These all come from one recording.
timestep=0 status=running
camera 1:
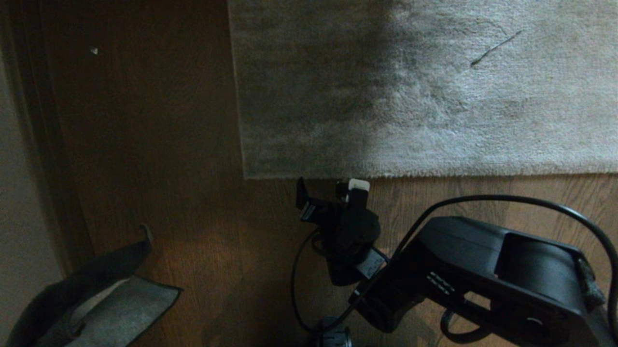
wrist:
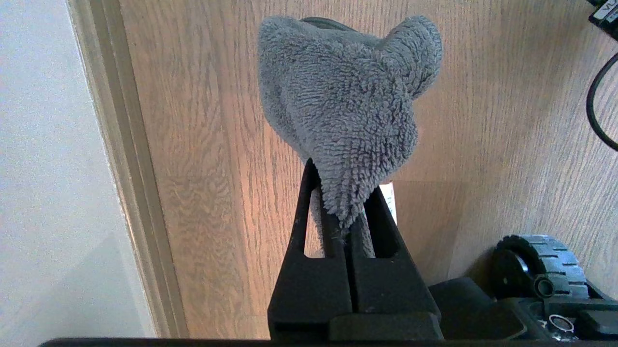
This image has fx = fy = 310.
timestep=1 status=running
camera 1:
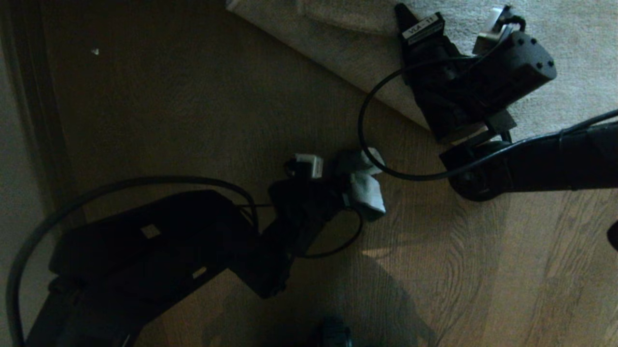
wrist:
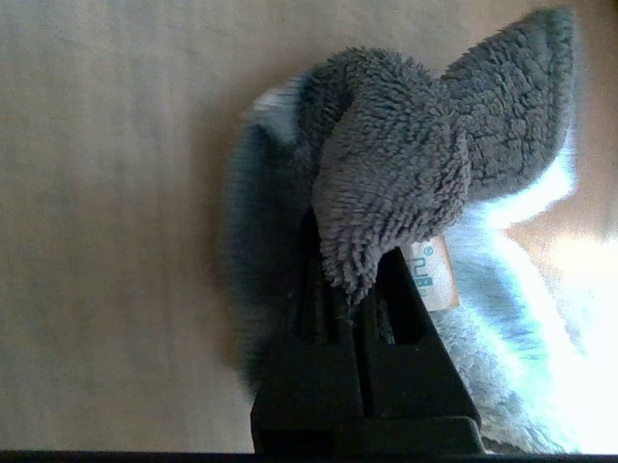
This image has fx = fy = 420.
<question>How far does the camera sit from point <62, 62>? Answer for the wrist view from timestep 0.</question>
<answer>The camera is 34.3 cm from point <62, 62>.</answer>
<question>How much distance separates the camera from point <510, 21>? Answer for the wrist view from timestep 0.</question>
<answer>I'd say 40.5 cm.</answer>
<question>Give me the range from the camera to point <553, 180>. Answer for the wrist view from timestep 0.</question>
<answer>The depth is 48.8 cm.</answer>
